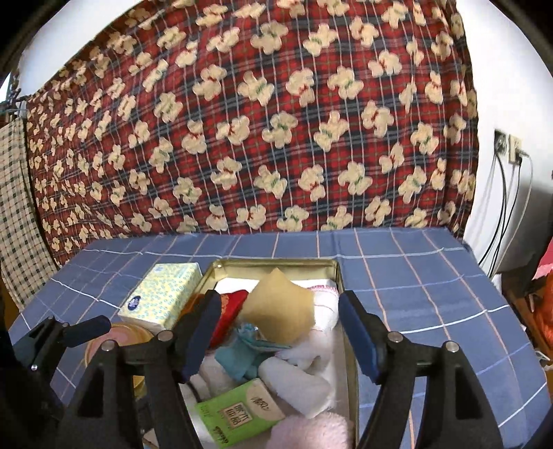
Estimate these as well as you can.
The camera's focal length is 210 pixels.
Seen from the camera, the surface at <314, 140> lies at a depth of 40.3 cm.
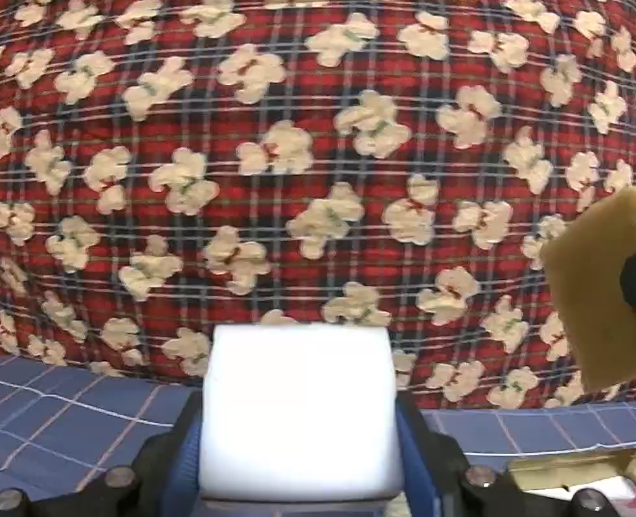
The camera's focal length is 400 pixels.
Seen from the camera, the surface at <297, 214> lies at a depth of 41.6 cm.
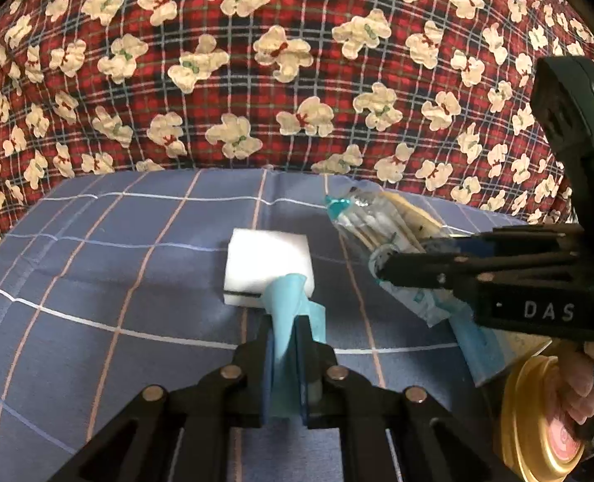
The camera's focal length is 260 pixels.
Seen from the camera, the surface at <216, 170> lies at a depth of 34.1 cm.
